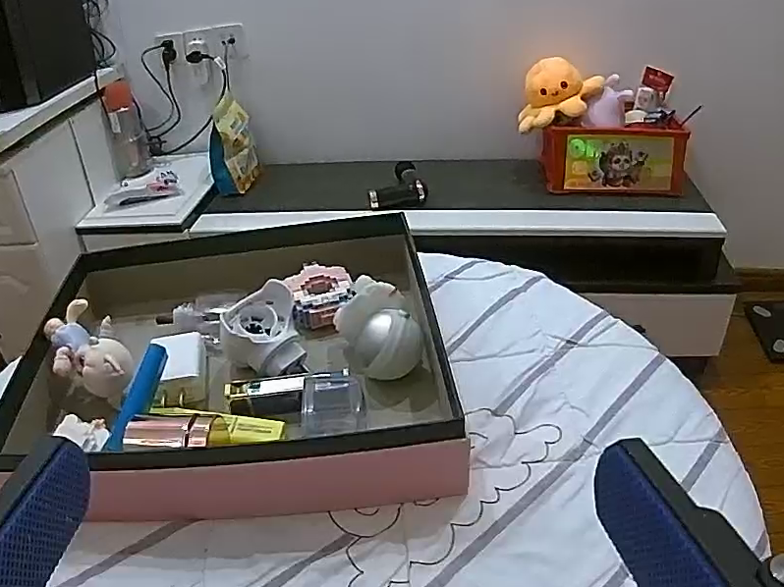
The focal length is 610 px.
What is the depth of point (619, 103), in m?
1.189
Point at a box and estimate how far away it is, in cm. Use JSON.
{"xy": [582, 160], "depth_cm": 122.9}
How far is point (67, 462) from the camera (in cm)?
9.9
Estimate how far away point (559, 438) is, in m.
0.336
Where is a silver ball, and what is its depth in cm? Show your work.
Position in the image: (390, 346)
Edge pixels: (365, 324), (411, 370)
Size in pixels = sqrt((411 - 365)**2 + (370 - 324)**2) = 65 px
Actual size ~ 4.2 cm
Depth = focal length * actual size / size in pixels = 610 * 4.2 / 65 = 39.4 cm
